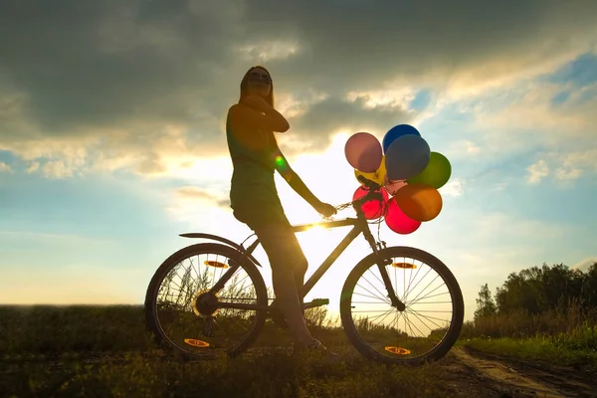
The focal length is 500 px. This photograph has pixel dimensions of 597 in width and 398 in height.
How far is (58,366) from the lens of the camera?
460cm

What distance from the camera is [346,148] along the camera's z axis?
21.5 feet

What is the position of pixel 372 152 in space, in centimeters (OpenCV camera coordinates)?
(96, -60, 643)

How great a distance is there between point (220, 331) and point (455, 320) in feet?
7.90

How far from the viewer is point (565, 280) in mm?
41344

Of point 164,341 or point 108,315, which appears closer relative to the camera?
point 164,341

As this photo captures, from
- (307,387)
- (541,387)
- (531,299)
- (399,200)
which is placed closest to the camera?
(307,387)

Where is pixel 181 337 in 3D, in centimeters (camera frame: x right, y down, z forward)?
(-120, 142, 508)

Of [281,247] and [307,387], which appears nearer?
[307,387]

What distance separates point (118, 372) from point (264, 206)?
6.50 feet

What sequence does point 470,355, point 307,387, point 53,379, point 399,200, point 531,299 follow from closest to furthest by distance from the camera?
point 53,379
point 307,387
point 399,200
point 470,355
point 531,299

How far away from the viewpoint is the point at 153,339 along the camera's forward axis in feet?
16.7

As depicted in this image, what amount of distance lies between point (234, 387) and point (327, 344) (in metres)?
4.64

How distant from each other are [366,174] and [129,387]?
4.35 metres

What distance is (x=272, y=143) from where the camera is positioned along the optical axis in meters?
4.91

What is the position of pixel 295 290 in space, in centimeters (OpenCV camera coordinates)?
(-3, 89, 483)

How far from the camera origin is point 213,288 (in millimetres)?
5102

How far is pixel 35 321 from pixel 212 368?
17.1 feet

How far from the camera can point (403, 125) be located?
21.5ft

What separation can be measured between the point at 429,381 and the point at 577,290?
43.5 m

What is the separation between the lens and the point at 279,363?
4113 mm

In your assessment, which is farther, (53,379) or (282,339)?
(282,339)

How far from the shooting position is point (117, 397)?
3.02 m
